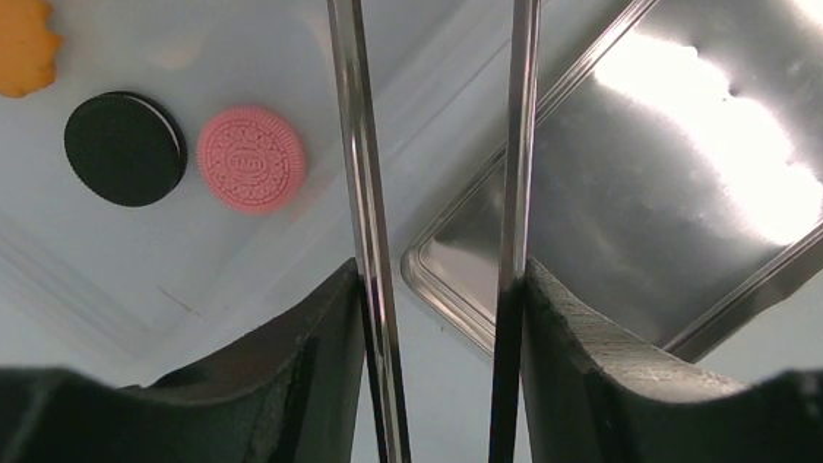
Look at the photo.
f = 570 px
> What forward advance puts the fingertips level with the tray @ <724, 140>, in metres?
about 0.068 metres
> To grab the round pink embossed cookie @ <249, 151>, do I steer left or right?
left
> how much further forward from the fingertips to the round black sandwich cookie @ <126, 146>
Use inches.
about 3.1 inches
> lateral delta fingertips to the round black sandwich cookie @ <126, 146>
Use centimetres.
left by 12.5 centimetres
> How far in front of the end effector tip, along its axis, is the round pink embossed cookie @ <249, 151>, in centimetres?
about 7.8 centimetres
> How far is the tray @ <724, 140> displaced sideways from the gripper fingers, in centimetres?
right by 10.3 centimetres
